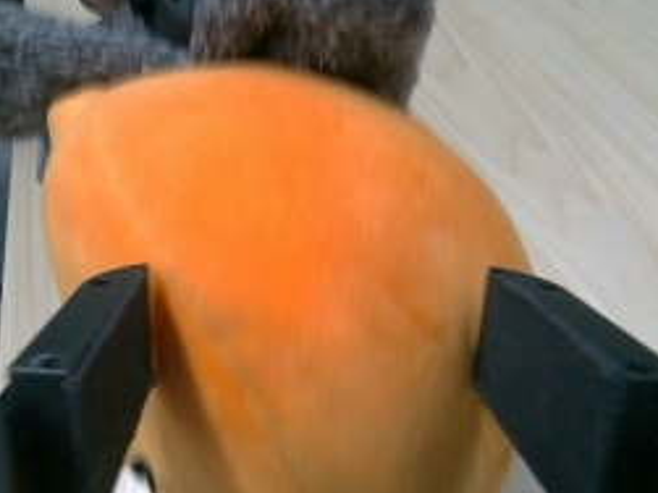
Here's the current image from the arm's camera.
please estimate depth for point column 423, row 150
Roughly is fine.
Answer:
approximately 13cm
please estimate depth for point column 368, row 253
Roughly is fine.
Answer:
approximately 10cm
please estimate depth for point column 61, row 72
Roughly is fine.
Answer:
approximately 15cm
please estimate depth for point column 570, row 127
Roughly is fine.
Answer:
approximately 29cm
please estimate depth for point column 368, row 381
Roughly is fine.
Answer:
approximately 11cm
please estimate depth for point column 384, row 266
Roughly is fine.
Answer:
approximately 10cm
